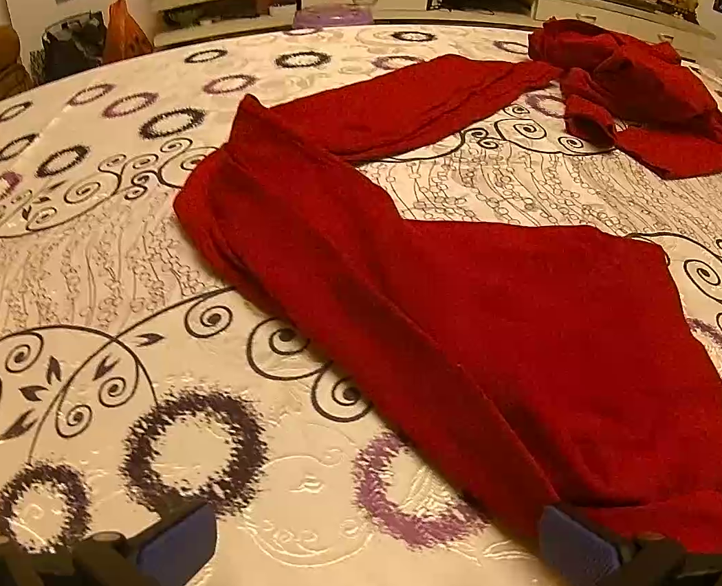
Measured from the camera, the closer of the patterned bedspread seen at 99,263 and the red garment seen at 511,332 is the red garment.
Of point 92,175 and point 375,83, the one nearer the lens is point 92,175.
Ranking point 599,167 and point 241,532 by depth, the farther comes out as point 599,167.
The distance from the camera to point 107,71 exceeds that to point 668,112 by 7.1in.
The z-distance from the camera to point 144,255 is 12.2in.
